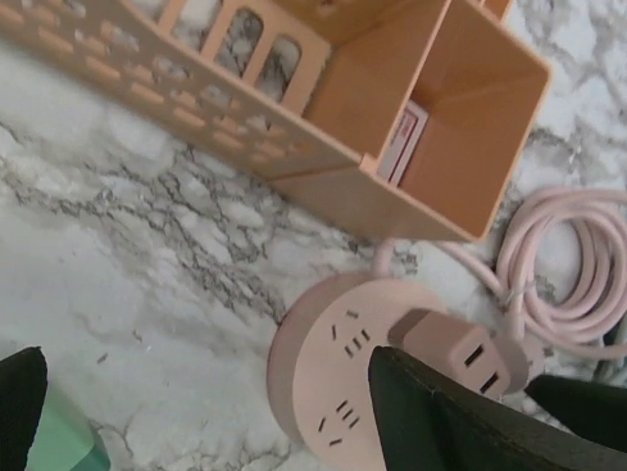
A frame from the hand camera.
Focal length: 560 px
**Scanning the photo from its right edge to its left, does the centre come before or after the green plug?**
before

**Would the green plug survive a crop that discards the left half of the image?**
no

